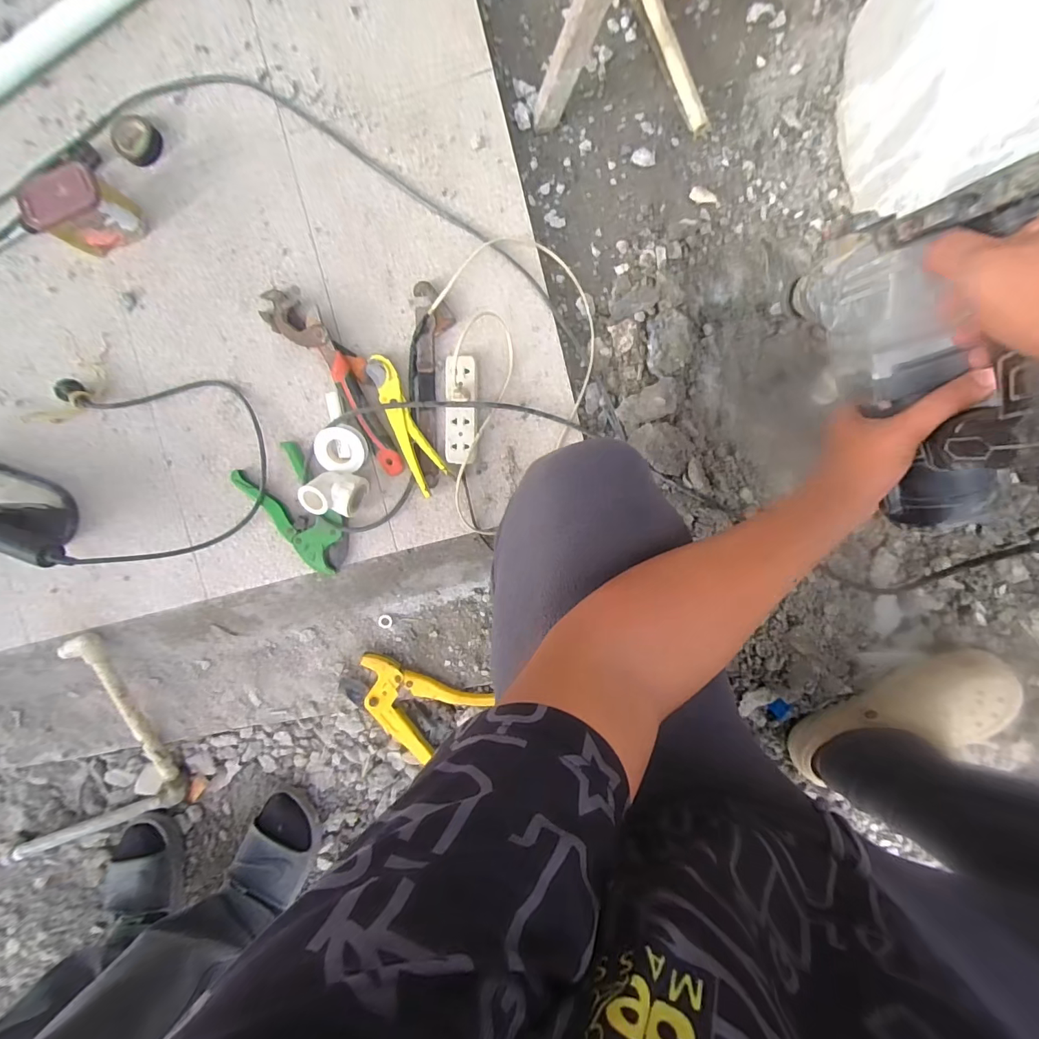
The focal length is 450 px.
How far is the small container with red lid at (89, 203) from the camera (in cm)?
60.1
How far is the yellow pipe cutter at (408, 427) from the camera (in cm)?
63.1
